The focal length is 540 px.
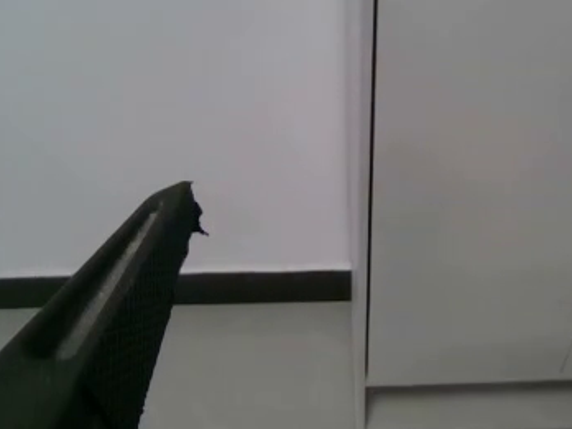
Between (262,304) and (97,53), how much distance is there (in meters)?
0.385

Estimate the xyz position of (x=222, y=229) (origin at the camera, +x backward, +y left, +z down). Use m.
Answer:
(-0.704, 0.079, 0.019)

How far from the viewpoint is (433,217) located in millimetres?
403

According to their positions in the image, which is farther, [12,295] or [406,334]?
[12,295]

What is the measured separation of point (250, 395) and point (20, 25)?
1.576 ft

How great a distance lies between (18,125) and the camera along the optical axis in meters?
0.634

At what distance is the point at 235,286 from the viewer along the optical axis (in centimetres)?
75.1

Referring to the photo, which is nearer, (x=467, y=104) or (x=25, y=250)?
(x=467, y=104)

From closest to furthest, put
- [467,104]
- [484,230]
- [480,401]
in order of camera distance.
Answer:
[467,104] < [484,230] < [480,401]

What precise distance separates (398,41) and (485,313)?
0.907 ft

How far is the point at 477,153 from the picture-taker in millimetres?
367

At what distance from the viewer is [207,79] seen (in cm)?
58.8

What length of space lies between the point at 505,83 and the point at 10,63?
50.3 cm

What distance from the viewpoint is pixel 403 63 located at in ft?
1.071

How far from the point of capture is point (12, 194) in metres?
0.688

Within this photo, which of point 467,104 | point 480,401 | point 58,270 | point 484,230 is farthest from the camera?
point 58,270

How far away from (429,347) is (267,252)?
28.3 centimetres

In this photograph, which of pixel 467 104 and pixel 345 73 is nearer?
pixel 467 104

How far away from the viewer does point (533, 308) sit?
469mm

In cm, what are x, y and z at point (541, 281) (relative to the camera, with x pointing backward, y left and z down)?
(-44.7, -22.6, 6.0)

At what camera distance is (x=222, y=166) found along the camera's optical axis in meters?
0.650

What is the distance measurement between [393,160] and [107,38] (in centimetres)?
35.3

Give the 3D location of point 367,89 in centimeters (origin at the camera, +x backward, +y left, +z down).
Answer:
(-33.7, -5.2, -7.9)
